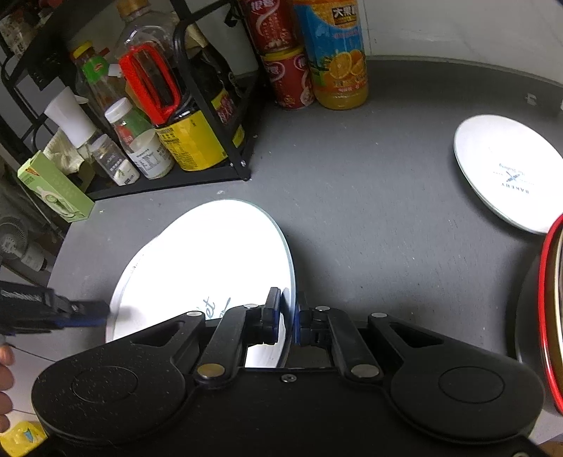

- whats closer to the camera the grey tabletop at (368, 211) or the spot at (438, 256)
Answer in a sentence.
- The spot at (438, 256) is closer to the camera.
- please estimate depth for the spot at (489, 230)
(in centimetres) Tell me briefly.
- Roughly 19.9 centimeters.
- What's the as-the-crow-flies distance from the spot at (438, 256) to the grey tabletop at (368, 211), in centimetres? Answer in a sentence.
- I'd say 8.0 centimeters.
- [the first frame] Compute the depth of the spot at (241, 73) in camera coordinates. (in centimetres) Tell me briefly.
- Somewhere near 38.2 centimeters.
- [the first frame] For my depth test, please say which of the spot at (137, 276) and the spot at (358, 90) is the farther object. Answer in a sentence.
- The spot at (358, 90) is deeper.
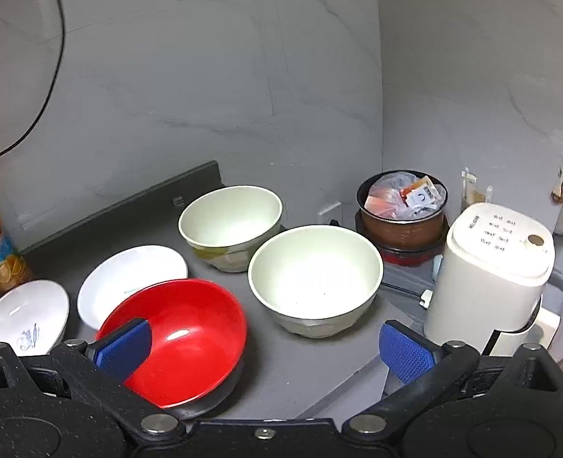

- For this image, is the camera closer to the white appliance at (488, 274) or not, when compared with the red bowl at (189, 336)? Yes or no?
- no
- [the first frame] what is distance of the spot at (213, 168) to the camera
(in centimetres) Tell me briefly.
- About 29.5 centimeters.
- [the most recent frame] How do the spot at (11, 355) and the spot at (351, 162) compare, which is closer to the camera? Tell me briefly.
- The spot at (11, 355), by the look of it.
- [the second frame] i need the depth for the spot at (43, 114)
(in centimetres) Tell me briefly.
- 46.2 centimeters or so.
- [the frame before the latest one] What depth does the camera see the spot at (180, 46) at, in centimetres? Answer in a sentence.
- It's roughly 16.6 centimeters from the lens.
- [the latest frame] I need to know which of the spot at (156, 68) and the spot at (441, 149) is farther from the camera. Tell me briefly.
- The spot at (441, 149), by depth.
